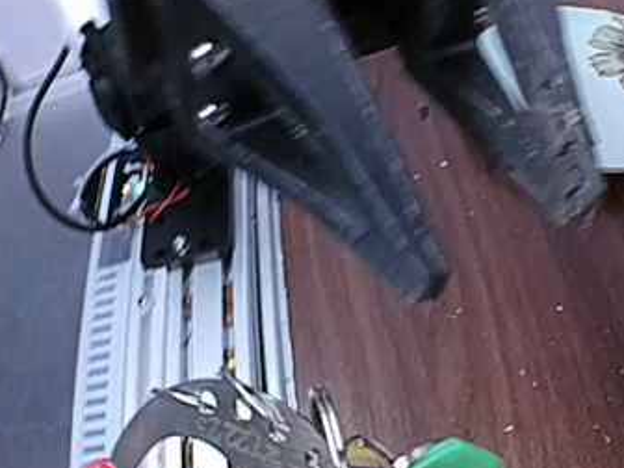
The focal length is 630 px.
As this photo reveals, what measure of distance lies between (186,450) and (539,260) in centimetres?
24.7

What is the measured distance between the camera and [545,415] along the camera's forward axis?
31.8cm

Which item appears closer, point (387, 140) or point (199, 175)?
point (387, 140)

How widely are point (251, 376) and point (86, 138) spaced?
1.022 ft

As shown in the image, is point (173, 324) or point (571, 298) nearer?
point (571, 298)

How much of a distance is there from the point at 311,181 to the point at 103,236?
0.384 metres

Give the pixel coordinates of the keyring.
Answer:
[331, 433]

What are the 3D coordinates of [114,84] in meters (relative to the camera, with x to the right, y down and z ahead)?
(-0.125, -0.093, 0.376)

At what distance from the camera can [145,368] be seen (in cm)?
39.7

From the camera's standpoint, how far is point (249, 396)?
102 millimetres

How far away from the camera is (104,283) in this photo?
1.478 ft

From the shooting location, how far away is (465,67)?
15.0 centimetres

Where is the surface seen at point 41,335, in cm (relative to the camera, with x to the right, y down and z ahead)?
(-20.2, 7.1, 43.6)

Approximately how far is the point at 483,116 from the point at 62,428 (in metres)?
0.355

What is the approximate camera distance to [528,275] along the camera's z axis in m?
0.373

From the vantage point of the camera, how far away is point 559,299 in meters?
0.358

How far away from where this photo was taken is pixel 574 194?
120 mm

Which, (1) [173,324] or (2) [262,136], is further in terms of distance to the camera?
(1) [173,324]
